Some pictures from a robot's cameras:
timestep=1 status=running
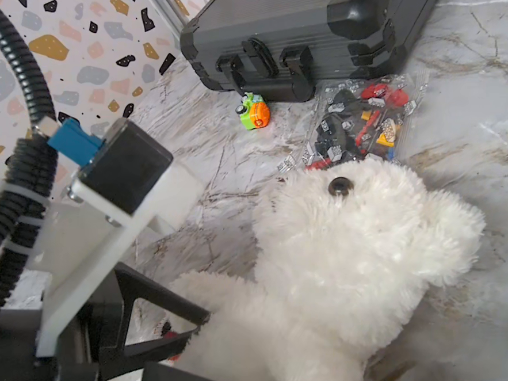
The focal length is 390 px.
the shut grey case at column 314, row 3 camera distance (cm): 40.6
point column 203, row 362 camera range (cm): 21.7
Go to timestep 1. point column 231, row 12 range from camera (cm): 52.8
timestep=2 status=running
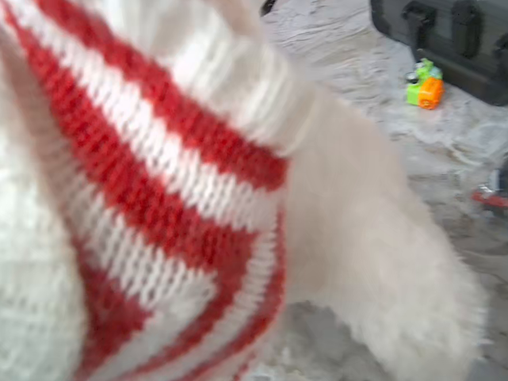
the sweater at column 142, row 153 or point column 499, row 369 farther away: point column 499, row 369
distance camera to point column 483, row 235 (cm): 28.9
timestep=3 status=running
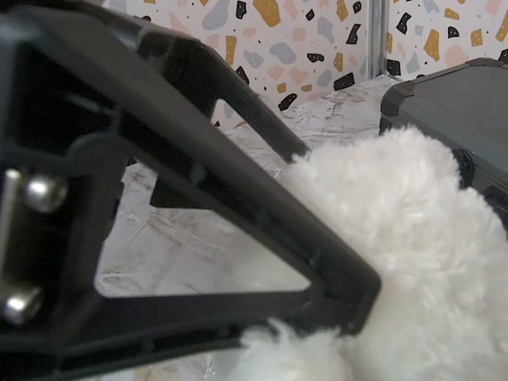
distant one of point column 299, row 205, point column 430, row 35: point column 430, row 35
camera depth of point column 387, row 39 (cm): 82.4
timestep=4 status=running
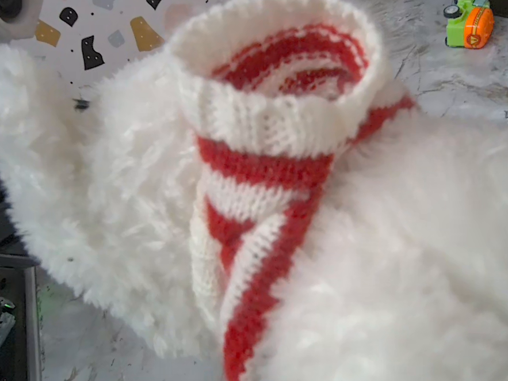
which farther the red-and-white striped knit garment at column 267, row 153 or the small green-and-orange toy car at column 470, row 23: small green-and-orange toy car
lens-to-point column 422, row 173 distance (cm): 7.2
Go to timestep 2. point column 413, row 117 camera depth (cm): 39.6
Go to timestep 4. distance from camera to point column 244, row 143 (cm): 6.6
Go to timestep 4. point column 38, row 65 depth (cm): 12.6
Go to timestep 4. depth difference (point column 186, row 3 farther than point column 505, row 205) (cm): 56.6
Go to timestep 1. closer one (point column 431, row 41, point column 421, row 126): point column 421, row 126
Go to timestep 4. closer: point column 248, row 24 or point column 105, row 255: point column 248, row 24
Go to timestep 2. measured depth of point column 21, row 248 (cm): 6.8
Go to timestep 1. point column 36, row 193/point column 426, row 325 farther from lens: point column 426, row 325
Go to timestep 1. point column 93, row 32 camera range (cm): 80.3
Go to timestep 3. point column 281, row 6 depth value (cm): 72.9
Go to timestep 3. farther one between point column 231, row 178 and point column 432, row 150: point column 432, row 150
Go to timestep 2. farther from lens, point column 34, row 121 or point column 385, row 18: point column 385, row 18
